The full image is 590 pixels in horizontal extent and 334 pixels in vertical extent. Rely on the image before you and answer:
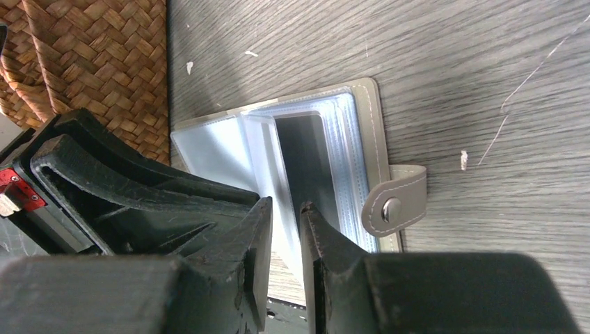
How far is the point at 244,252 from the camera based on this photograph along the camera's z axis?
0.269ft

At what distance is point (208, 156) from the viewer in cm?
22.8

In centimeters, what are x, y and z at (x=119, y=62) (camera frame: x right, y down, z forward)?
(-11.3, -7.1, 19.6)

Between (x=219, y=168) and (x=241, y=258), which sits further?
(x=219, y=168)

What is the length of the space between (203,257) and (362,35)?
0.364 ft

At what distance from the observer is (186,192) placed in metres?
0.181

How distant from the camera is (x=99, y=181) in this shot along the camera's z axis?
0.428 feet

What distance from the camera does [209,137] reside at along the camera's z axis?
21.8 cm

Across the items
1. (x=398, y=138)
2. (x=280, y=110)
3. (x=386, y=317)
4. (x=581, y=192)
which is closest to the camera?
(x=386, y=317)

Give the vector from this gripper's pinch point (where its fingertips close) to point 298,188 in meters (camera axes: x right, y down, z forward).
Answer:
(0.007, -0.008, 0.022)

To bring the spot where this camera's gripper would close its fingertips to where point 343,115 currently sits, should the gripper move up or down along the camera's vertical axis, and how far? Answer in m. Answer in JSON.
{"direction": "up", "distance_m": 0.044}

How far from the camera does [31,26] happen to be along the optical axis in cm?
15.5

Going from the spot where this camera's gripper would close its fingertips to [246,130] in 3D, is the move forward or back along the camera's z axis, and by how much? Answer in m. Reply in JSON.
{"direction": "forward", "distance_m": 0.039}

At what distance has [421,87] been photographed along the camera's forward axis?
0.122m

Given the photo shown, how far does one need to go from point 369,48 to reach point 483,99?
1.96 inches

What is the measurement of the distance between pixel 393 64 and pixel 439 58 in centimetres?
1.8

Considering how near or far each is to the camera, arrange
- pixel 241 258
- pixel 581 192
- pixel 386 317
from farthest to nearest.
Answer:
pixel 581 192, pixel 241 258, pixel 386 317

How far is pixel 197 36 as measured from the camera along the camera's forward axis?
200 mm

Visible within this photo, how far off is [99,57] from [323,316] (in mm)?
204

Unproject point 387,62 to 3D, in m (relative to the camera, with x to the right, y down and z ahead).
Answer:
(0.041, -0.046, 0.127)

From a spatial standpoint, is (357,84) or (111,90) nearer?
(357,84)

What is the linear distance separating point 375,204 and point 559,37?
0.254 ft

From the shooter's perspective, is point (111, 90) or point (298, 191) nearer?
point (298, 191)

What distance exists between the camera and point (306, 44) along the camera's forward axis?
0.149m

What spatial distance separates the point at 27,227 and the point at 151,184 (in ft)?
0.194

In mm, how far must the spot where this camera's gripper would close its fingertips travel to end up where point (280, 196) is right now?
34

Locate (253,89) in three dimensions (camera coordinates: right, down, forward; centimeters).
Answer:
(-2.3, -4.9, 18.3)
